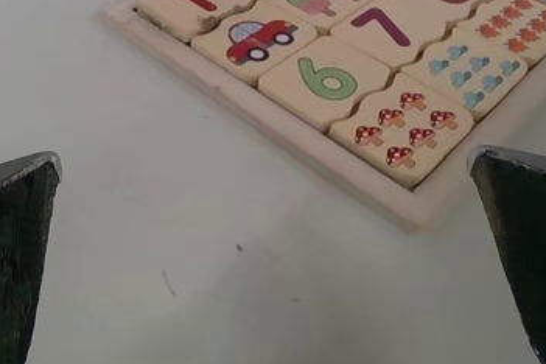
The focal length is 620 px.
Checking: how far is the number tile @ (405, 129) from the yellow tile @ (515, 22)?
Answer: 74 millimeters or so.
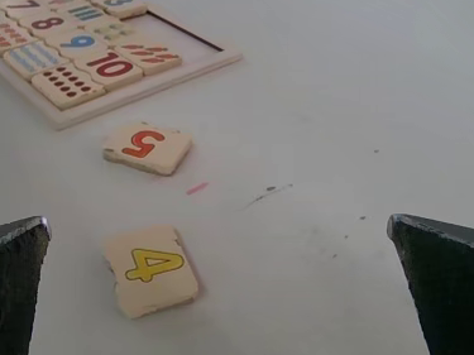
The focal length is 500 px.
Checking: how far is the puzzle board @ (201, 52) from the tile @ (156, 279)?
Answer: 179 millimeters or so.
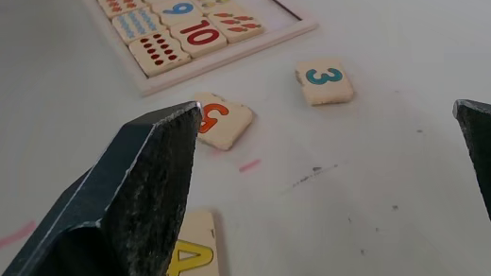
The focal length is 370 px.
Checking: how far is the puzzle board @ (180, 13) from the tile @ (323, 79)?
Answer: 118 millimeters or so.
